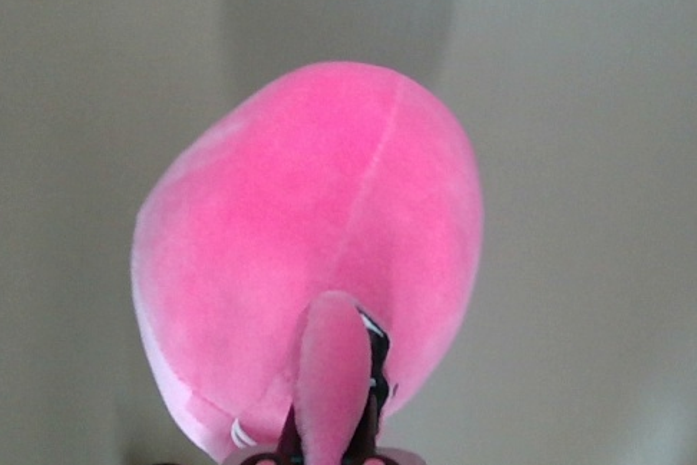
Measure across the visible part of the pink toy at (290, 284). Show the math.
Actual size ≈ 16.0 cm
Edge pixels: (202, 448), (404, 77)
Apparent size = √((404 − 202)² + (448 − 77)²) = 422 px
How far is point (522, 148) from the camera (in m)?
0.43
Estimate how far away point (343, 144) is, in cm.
20.4
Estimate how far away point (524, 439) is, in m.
0.52
